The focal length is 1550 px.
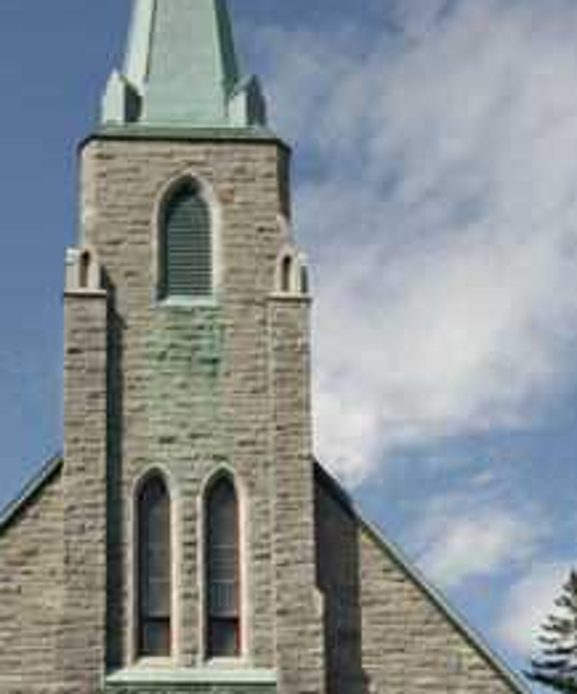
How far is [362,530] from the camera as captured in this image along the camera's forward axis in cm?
2733

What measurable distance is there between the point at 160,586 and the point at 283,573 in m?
2.09

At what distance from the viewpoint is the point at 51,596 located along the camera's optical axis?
86.0 feet

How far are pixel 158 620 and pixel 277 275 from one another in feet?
21.7

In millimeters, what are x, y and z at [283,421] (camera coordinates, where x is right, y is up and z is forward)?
(-103, -1304, 27115)

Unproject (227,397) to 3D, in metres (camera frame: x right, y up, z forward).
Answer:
(-1.09, -0.89, 27.29)

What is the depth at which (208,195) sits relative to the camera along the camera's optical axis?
28658mm

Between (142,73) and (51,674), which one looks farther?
(142,73)

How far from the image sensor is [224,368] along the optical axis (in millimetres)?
27473

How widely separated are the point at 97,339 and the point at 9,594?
15.4ft

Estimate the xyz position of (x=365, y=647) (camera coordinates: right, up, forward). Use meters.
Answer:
(1.31, -5.15, 26.59)

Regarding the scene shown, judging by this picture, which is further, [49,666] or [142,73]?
[142,73]

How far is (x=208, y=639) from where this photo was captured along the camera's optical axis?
25968 mm

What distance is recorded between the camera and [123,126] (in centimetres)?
2885

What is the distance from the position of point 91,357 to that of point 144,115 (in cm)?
537

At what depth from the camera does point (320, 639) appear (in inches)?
1006

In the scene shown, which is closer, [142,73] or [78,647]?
[78,647]

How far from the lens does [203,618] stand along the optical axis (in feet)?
84.9

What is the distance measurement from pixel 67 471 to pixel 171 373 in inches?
103

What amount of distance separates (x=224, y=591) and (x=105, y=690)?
2.75 m

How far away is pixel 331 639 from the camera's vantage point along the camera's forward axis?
26539 millimetres
